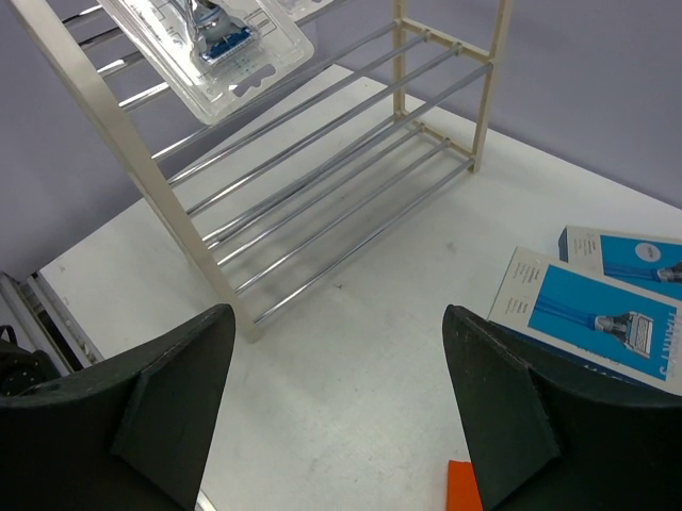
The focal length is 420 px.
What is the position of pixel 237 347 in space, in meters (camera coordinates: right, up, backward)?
(-0.134, -0.124, -0.554)

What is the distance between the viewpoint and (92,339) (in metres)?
0.587

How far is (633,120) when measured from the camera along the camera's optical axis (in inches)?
22.39

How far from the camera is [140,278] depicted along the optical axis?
0.639 metres

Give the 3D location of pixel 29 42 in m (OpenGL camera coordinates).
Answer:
(-0.409, 0.280, -0.548)

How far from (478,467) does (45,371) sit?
60.1cm

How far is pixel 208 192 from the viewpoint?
73.2cm

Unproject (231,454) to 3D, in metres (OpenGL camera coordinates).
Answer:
(-0.122, -0.229, -0.477)

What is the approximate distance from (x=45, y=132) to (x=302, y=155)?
39.6cm

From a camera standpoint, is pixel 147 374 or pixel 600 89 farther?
pixel 600 89

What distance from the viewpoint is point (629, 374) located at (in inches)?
16.21

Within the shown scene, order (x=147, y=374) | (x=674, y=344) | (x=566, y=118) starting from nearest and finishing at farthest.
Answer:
(x=147, y=374) → (x=674, y=344) → (x=566, y=118)

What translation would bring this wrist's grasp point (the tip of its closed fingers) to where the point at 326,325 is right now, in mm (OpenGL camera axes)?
(-13, -76, -408)

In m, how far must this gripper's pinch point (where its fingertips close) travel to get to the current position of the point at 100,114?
0.220

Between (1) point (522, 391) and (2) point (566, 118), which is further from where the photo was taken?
(2) point (566, 118)

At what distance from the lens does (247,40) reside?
0.972 feet

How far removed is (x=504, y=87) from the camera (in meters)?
0.673

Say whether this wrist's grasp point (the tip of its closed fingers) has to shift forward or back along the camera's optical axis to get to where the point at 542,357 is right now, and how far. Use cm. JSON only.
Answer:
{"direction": "back", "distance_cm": 5.7}

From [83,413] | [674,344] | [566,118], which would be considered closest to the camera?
[83,413]

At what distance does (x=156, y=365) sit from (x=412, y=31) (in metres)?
0.627

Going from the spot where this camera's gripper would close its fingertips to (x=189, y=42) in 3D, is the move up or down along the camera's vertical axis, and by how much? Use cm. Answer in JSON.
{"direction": "up", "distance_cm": 16.6}

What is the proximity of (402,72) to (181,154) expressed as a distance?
1.431 feet

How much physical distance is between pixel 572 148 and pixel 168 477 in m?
0.730

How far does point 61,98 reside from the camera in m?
0.608

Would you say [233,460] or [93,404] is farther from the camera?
[233,460]

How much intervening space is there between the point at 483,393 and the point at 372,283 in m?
0.484

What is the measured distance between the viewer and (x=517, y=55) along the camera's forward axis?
2.044 feet
